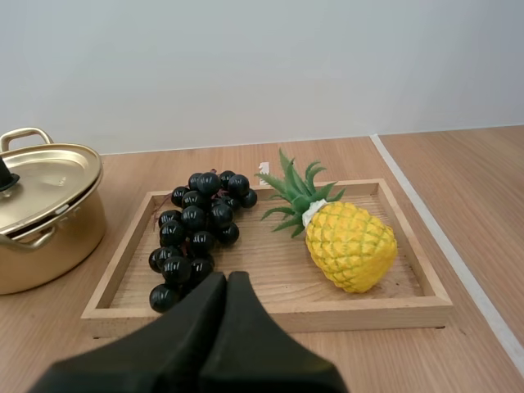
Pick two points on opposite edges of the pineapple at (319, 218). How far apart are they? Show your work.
Actual size ≈ 12.2 cm
Edges: (275, 177), (382, 275)
Size in the image = sqrt((382 - 275)^2 + (275 - 177)^2) = 145 px
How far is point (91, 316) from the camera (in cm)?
22.9
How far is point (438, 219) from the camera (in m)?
0.32
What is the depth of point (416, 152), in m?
0.43
